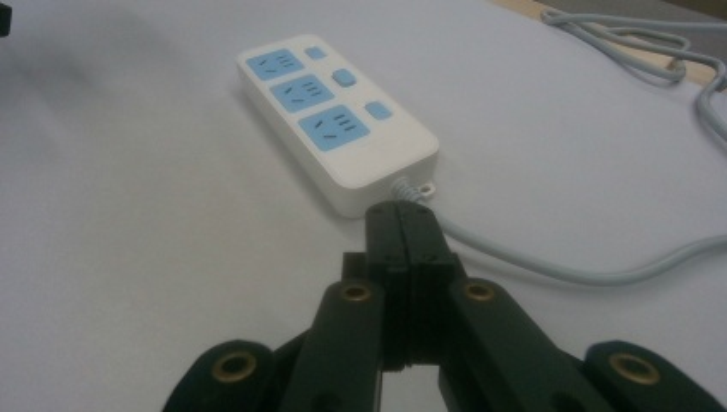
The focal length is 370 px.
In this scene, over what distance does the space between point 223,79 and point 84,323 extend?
20.7 centimetres

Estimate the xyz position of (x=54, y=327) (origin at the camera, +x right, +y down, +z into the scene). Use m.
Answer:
(-0.150, 0.059, 0.179)

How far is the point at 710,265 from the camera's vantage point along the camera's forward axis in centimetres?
20.8

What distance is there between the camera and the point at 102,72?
0.311 m

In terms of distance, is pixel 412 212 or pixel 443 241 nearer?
pixel 443 241

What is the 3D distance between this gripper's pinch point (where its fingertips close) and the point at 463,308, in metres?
0.047

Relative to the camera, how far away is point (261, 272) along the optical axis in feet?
0.658

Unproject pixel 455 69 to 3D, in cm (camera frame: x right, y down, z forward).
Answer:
(8.1, -11.9, 32.6)

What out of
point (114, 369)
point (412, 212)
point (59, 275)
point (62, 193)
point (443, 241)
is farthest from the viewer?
point (62, 193)

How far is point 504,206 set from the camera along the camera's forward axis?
23.2 cm

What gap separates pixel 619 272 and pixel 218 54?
0.343 meters

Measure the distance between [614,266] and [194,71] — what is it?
1.109ft

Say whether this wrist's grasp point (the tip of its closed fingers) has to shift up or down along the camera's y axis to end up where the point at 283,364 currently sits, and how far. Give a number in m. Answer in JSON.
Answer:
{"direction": "down", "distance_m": 0.020}

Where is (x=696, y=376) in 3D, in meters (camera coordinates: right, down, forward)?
(0.154, 0.079, 0.172)

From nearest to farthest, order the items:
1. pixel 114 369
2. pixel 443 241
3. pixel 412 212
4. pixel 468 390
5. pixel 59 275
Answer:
pixel 468 390
pixel 443 241
pixel 412 212
pixel 114 369
pixel 59 275

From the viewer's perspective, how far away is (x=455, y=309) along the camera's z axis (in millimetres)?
69

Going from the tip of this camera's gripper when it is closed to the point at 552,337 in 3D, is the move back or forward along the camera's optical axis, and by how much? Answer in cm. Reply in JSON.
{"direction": "forward", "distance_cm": 6.9}

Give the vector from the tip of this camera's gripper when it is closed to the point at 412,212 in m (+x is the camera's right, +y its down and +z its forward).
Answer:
(0.007, -0.005, 0.004)

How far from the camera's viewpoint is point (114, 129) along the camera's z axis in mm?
267

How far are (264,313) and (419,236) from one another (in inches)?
4.77

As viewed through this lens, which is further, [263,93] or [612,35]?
[612,35]

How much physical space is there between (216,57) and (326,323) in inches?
12.99

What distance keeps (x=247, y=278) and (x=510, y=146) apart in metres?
0.197

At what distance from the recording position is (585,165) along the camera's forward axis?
0.839 ft

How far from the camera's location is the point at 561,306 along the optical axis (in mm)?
191

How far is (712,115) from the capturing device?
285 millimetres

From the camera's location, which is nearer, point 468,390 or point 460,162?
point 468,390
